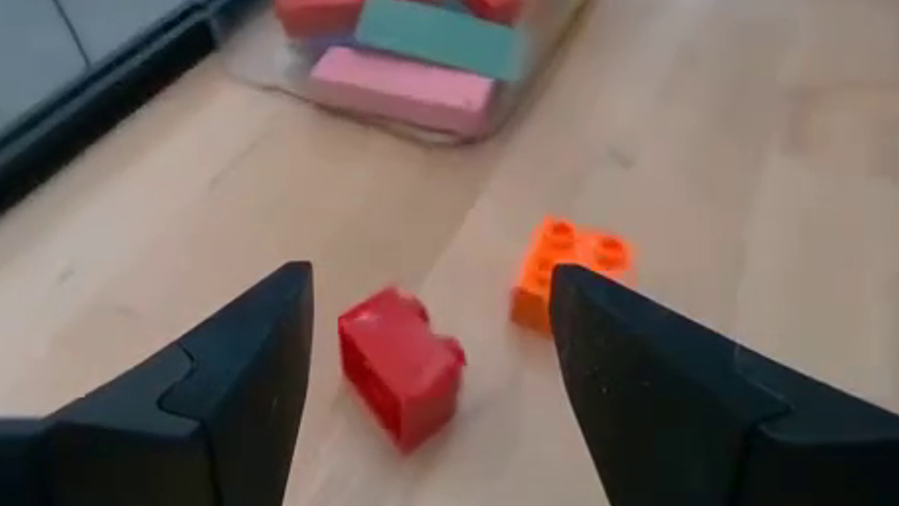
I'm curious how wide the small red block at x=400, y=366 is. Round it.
My estimate is 4 centimetres.
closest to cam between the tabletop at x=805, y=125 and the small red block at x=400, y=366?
The small red block.
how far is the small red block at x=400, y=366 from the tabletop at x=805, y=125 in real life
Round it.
My estimate is 22 centimetres.
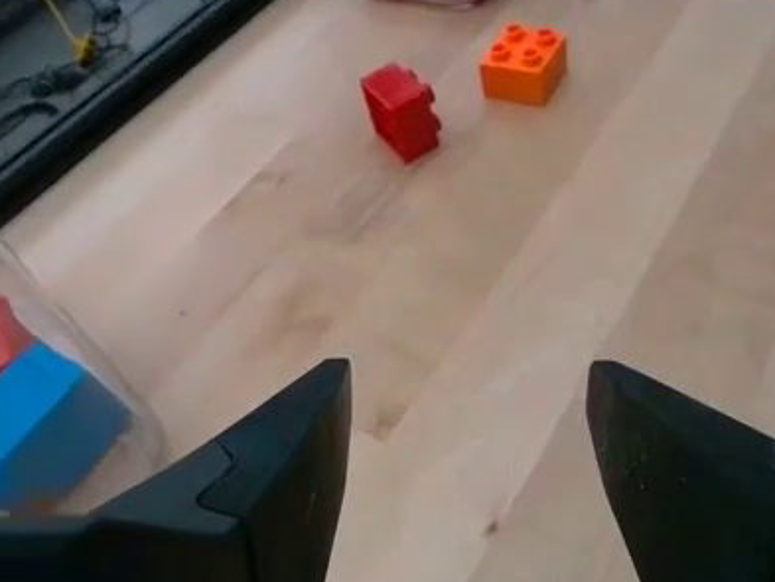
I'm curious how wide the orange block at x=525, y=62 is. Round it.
My estimate is 4 centimetres.
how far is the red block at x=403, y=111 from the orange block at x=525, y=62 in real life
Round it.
My estimate is 6 centimetres.
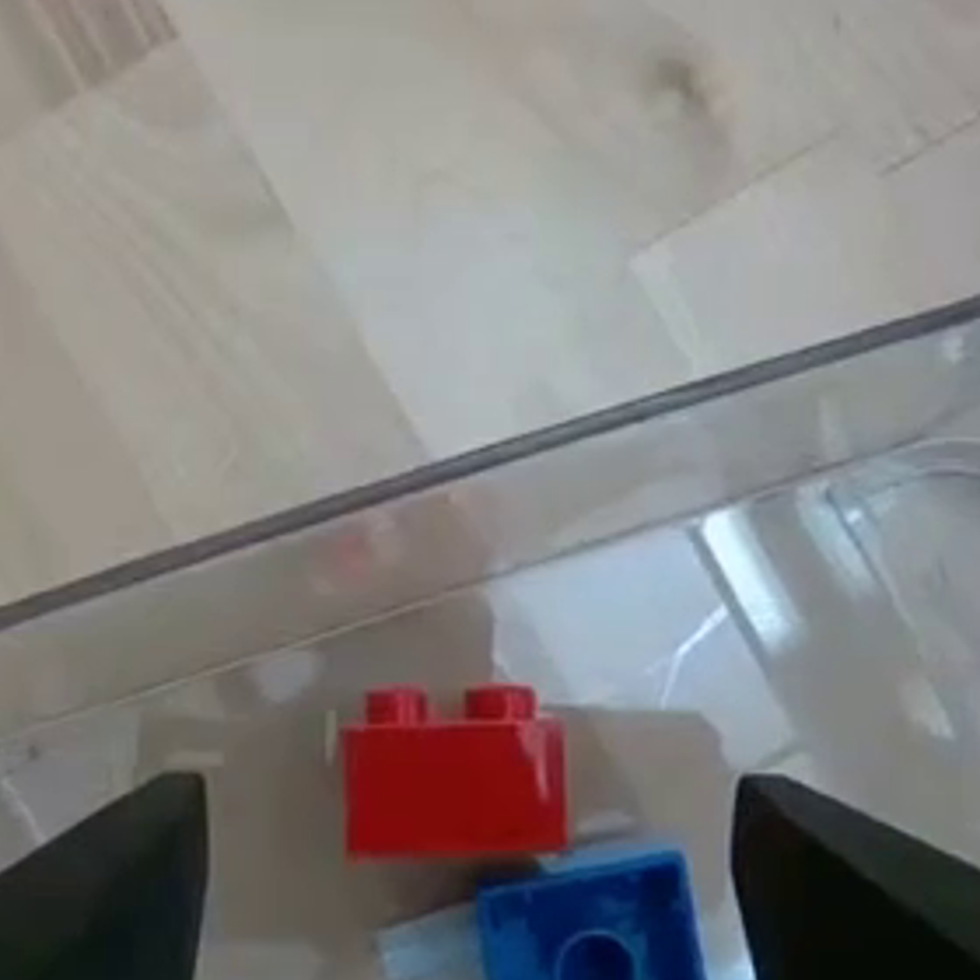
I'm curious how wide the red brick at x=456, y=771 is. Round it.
My estimate is 2 centimetres.
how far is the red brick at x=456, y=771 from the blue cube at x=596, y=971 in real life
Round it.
My estimate is 4 centimetres.
